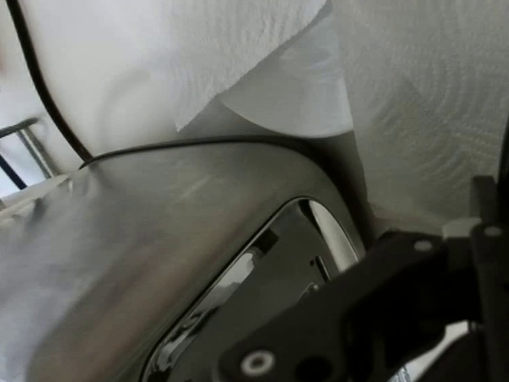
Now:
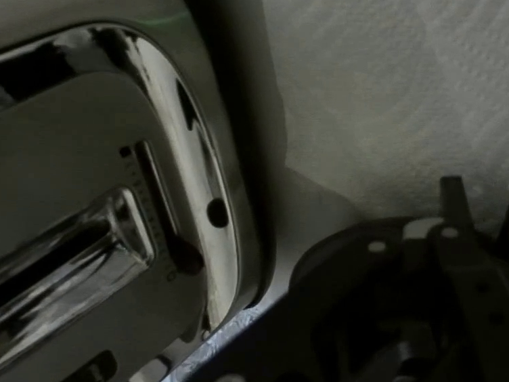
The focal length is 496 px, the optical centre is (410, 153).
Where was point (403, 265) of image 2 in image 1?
on the gripper
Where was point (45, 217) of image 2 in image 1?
[284, 308]
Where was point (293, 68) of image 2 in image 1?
[389, 192]
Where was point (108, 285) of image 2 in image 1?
hidden
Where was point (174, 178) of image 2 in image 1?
[335, 272]
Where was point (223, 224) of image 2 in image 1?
hidden
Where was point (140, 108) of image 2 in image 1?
[314, 237]
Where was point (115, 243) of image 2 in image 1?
hidden
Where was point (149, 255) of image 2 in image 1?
hidden
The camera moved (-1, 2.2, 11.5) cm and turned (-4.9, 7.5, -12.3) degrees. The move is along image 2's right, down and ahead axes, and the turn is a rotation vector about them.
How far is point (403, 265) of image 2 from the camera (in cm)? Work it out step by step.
Match in image 1: it moves with the camera, so can't triangulate
Estimated depth ≈ 12.2 cm
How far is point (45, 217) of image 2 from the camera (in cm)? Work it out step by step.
Match in image 1: (284, 308)
Lens distortion: small
With the camera's turn undone = (284, 308) rotated by (4.9, -7.5, 12.3) degrees = (189, 231)
Parallax in x = 189 − 45 = 144 px
Pixels from centre = 189 − 410 = -221 px
Depth = (focal length × move right − pixels from centre × move ahead) ÷ parallax = (496 × (-1) − (-221) × 11.5) ÷ 144 = (-496 − (-2541.5)) ÷ 144 = 2045.5 ÷ 144 = 14.2 cm
